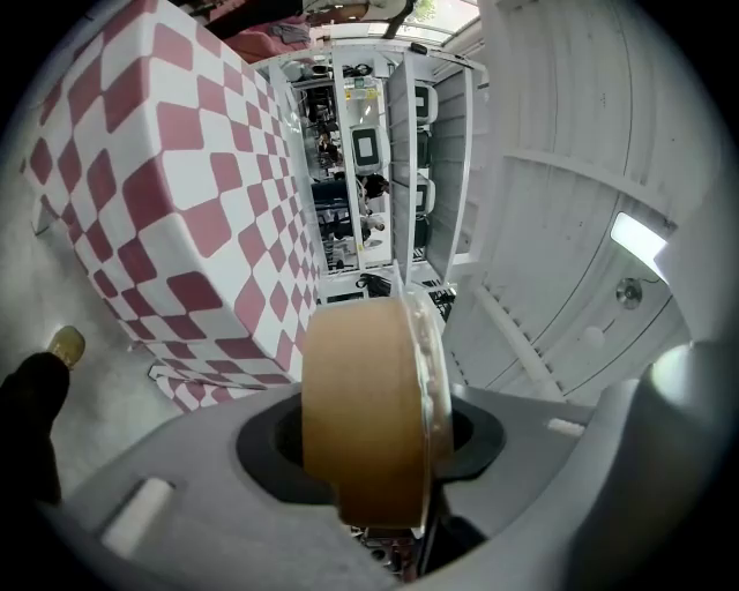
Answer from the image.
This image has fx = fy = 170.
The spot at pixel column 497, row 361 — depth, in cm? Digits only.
255.8
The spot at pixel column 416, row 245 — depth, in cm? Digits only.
170.3
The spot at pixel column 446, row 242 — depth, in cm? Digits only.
171.4
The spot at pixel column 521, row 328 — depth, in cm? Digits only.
200.7
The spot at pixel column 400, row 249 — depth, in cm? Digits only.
188.3
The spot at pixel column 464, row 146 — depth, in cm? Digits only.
101.5
